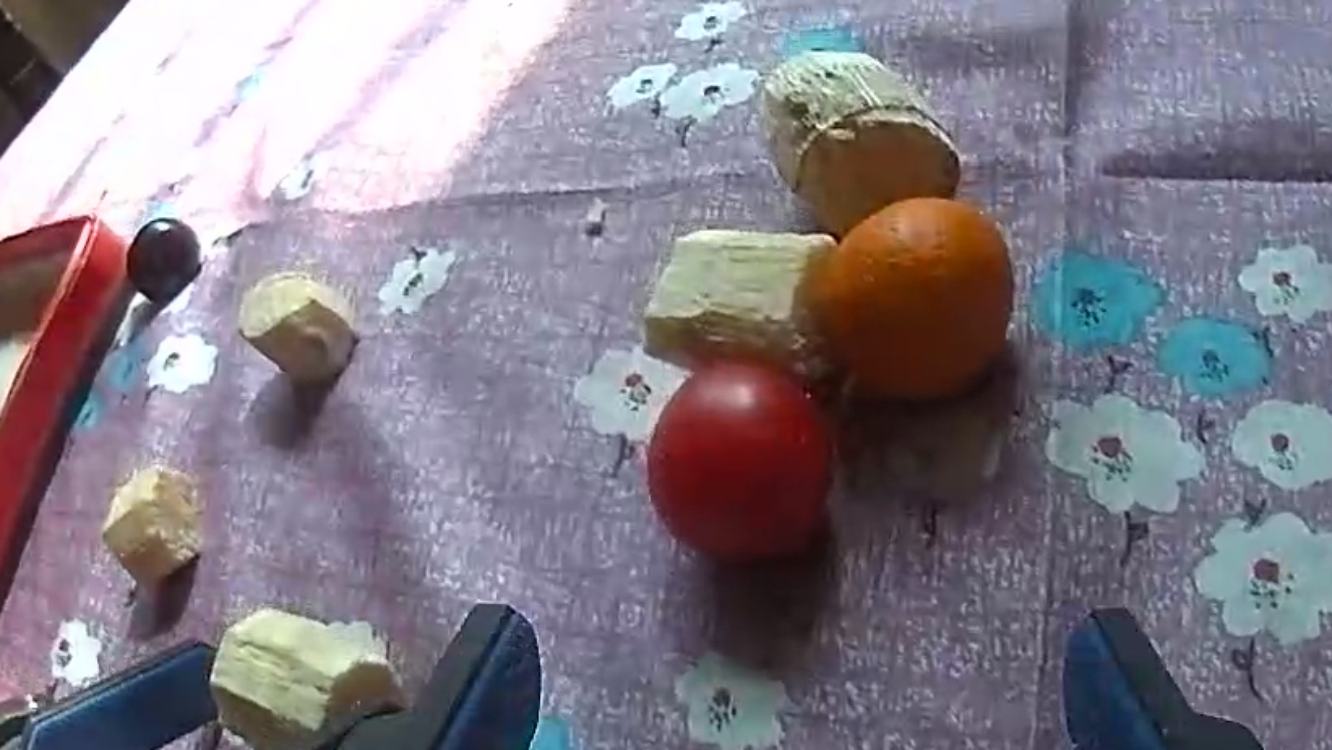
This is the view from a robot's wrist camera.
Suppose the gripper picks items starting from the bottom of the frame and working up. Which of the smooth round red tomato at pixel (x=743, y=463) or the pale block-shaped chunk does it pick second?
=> The pale block-shaped chunk.
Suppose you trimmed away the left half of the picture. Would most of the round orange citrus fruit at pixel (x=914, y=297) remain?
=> Yes.
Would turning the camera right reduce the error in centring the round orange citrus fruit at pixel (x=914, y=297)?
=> Yes.
